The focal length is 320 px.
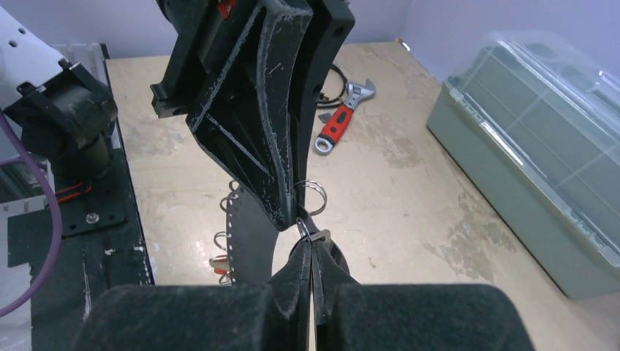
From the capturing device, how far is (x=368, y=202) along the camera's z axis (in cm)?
51.1

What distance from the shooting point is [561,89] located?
441 millimetres

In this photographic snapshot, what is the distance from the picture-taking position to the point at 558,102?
43.8cm

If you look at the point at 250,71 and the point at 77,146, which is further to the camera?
the point at 77,146

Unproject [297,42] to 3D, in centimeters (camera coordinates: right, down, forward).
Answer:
(-0.8, -5.9, 13.6)

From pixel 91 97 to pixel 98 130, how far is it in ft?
0.121

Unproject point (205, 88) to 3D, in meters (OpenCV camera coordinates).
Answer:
(-0.056, -0.046, 0.160)

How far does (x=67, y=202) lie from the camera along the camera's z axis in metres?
0.390

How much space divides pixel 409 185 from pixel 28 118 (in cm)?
51.6

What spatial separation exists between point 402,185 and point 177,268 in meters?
0.374

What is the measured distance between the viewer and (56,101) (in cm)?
31.1

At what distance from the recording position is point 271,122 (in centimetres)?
15.4

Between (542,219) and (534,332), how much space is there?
163 mm

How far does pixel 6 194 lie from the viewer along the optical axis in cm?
38.1

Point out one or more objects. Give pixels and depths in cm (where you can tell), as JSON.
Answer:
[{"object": "silver key", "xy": [319, 235]}, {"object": "red tag", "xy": [218, 263]}, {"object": "red-handled wrench", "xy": [338, 123], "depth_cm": 58.5}]

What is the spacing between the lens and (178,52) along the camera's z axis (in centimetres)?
15.2

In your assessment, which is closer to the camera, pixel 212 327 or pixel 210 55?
pixel 212 327
